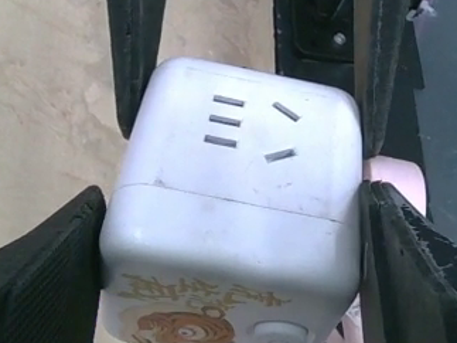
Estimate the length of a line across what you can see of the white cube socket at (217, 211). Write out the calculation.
True span ≈ 5.4 cm
Edges: (113, 191), (359, 238)
Apparent span = sqrt((359 - 113)^2 + (238 - 191)^2) = 250 px
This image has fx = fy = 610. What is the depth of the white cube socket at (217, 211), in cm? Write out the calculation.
Depth = focal length * true span / apparent span = 610 * 5.4 / 250 = 13.2 cm
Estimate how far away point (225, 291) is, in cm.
12.7
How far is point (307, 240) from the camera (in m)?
0.128
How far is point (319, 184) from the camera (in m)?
0.136
